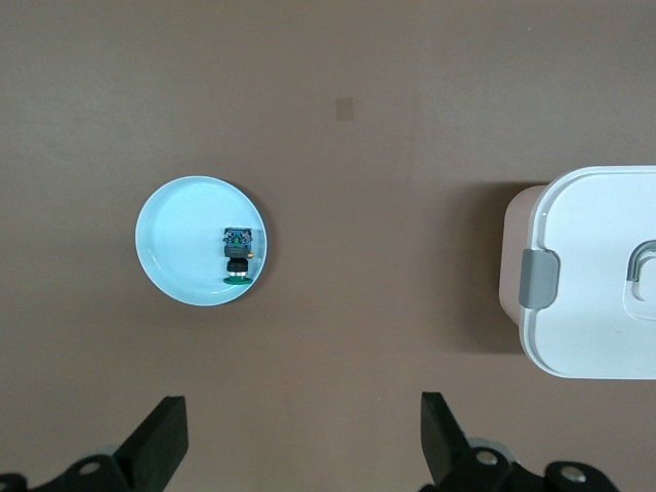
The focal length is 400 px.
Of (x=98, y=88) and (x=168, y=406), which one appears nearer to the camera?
(x=168, y=406)

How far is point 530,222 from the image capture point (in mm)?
427

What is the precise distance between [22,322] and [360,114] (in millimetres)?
590

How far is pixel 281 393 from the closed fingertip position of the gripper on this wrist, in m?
0.481

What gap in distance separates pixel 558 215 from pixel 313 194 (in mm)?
304

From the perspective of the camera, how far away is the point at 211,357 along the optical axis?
1.981 ft

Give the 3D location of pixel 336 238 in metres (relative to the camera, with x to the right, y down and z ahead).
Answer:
(0.008, -0.017, 0.570)

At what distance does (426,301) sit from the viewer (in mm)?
586

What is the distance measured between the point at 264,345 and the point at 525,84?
521 millimetres

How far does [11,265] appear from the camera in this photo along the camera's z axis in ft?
1.910

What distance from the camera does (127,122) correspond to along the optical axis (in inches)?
21.45

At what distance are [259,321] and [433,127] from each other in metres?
0.372

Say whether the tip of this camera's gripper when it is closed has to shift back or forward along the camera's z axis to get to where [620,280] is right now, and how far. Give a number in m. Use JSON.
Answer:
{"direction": "forward", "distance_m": 0.250}

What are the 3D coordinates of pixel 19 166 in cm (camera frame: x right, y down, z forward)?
(-44.0, -11.9, 55.7)

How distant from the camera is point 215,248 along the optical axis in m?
0.573

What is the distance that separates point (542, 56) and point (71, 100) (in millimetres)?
642

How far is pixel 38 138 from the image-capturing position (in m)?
0.550

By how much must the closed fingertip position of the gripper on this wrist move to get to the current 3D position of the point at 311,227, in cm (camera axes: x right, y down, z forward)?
(-1.8, -9.6, 40.4)

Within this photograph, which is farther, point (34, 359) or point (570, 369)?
point (34, 359)

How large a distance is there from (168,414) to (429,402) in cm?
9.0

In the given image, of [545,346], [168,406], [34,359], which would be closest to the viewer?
[168,406]

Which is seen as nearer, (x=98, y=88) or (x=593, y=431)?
(x=98, y=88)

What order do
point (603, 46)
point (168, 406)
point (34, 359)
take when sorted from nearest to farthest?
point (168, 406), point (603, 46), point (34, 359)

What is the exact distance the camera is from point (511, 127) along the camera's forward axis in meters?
0.541

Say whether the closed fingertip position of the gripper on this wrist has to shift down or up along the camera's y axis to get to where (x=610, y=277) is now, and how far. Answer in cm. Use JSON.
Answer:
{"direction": "up", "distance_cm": 3.4}

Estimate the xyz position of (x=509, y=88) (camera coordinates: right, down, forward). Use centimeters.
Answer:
(24.1, -21.9, 53.3)

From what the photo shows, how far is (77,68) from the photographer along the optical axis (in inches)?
21.01
